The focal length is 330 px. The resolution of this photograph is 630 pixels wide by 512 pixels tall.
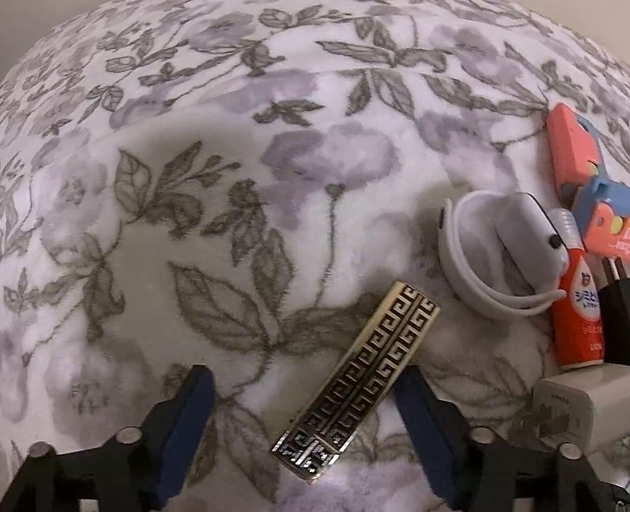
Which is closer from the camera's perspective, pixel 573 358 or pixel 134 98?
pixel 573 358

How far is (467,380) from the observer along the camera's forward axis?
0.117 metres

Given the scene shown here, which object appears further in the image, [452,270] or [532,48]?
[532,48]

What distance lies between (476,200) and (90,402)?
200mm

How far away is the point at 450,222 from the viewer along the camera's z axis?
0.409ft

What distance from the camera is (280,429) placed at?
0.114 m

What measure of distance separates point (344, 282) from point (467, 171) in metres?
0.089

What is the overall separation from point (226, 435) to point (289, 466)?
0.105 ft

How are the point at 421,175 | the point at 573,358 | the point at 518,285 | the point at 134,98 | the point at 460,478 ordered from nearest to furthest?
1. the point at 460,478
2. the point at 573,358
3. the point at 518,285
4. the point at 421,175
5. the point at 134,98

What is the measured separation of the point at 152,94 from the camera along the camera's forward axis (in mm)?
198

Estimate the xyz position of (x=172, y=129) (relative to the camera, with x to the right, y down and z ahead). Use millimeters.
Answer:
(-84, -78, 175)

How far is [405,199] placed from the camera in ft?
0.489

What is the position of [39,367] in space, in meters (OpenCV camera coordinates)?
(-0.152, 0.058, 0.126)

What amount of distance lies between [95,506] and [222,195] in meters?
0.172

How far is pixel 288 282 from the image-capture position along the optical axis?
5.39 inches

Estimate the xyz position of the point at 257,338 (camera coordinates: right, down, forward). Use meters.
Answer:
(-0.023, 0.033, 0.128)

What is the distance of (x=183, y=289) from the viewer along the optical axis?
0.138 meters

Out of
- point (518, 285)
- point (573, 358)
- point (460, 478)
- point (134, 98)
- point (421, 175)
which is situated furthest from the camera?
point (134, 98)

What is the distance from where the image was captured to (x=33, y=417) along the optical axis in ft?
0.376

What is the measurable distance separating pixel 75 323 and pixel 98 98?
0.194 metres

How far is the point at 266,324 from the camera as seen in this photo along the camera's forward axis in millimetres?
130

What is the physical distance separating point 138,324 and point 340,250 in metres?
0.098

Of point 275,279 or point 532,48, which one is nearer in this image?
point 275,279
